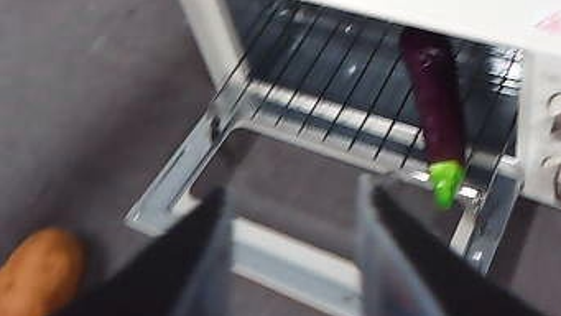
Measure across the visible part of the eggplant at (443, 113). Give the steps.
True size ≈ 3.2 cm
Endpoints: (419, 119), (461, 109)
Size in pixels = √((461 - 419)² + (119 - 109)²) = 43 px
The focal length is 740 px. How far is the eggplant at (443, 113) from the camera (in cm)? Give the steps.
Distance = focal length · true size / size in pixels = 740 · 3.2 / 43 = 55.1 cm
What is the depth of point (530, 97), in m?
0.511
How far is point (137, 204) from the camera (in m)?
0.633
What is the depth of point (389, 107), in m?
0.673
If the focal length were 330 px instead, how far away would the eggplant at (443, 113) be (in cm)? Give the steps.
Distance = focal length · true size / size in pixels = 330 · 3.2 / 43 = 24.6 cm
